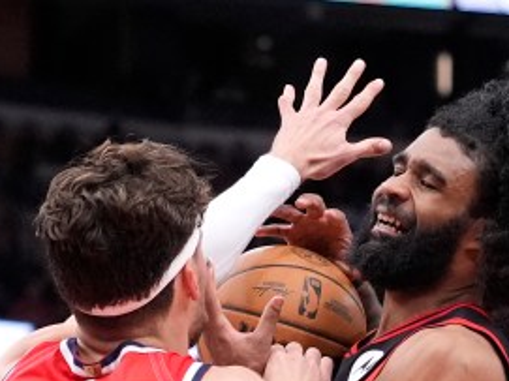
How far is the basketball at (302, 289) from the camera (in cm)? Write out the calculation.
Endpoints: (219, 284), (367, 331)
Real size ≈ 36.3 cm
Size in pixels = √((367 - 219)² + (331 - 284)²) = 155 px
Focal length ≈ 1890 px
Depth = focal length · real size / size in pixels = 1890 · 36.3 / 155 = 442.6 cm
